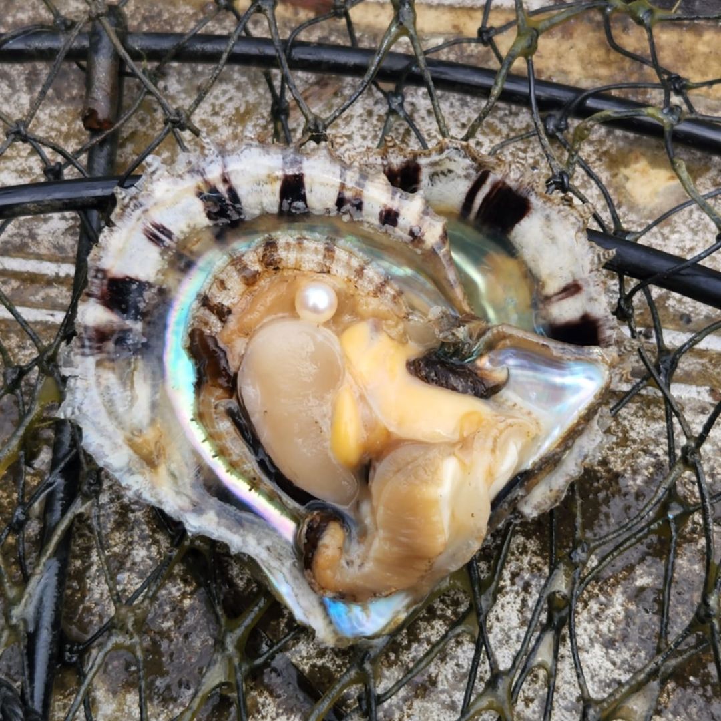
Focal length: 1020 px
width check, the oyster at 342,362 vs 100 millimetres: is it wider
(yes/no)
No.
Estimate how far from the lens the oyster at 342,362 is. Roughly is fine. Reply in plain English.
The z-distance from the camera to the oyster at 342,362 is 17 centimetres.
